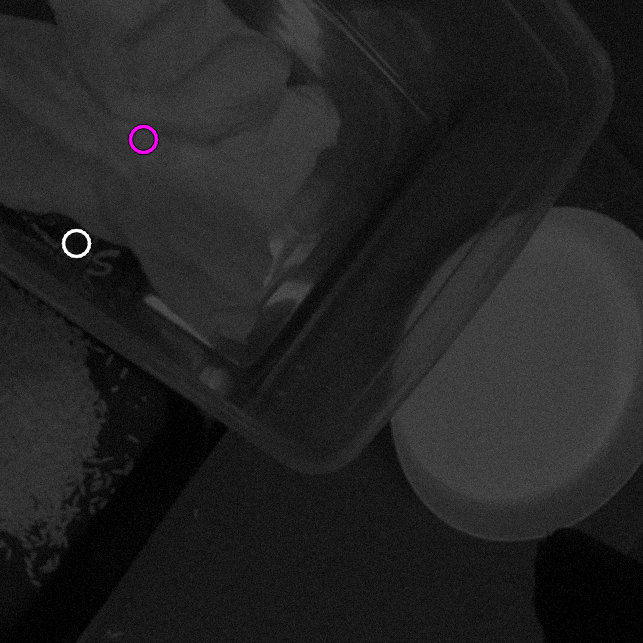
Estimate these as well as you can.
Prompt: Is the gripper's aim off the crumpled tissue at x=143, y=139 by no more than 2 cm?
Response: nope

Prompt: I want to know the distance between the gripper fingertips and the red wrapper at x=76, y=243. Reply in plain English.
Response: Distance from the fingertips to the red wrapper at x=76, y=243: 18.2 cm.

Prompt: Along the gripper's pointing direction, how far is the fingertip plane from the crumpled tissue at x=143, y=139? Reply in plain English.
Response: In the pointing direction, the distance still to close between the jaws and the crumpled tissue at x=143, y=139 is 17.4 cm.

